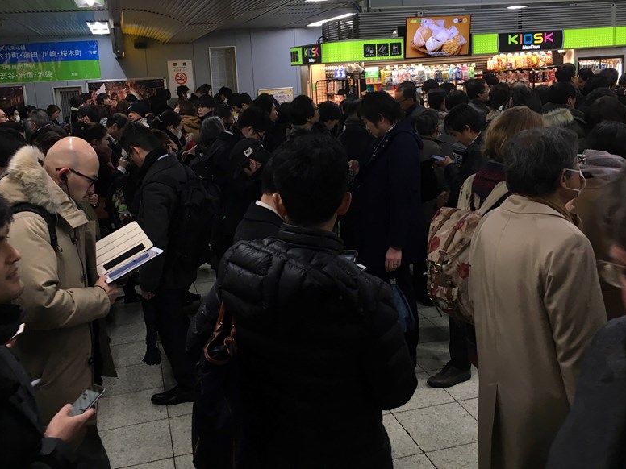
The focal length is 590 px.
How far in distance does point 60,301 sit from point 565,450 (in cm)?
184

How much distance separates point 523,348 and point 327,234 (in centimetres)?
88

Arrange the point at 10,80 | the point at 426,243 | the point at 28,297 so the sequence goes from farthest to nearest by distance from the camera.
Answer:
the point at 10,80 > the point at 426,243 > the point at 28,297

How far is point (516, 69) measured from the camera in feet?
39.5

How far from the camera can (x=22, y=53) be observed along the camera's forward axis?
1545 centimetres

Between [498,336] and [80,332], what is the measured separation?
65.2 inches

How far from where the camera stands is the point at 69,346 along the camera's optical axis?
236 cm

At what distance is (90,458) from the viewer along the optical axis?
1731 millimetres

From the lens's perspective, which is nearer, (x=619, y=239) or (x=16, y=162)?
(x=619, y=239)

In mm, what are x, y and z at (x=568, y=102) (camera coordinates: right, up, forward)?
(2419, 1251, 5639)

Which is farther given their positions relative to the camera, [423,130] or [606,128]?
[423,130]

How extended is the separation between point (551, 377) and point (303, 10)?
12.1m

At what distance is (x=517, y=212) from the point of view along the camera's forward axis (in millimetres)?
2061

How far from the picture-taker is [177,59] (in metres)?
16.7

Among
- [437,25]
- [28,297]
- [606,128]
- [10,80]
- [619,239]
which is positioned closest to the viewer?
[619,239]

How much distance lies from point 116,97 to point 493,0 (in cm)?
1040

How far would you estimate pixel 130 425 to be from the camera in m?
3.61

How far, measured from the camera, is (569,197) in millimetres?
2225

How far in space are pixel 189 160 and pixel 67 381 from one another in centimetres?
383

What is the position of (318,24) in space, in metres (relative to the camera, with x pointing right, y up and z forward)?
(0.14, 5.98, 16.68)

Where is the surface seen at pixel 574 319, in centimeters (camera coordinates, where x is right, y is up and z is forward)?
(84, -27, 192)

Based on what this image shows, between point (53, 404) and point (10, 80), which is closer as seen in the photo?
point (53, 404)

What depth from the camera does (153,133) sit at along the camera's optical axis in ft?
13.6
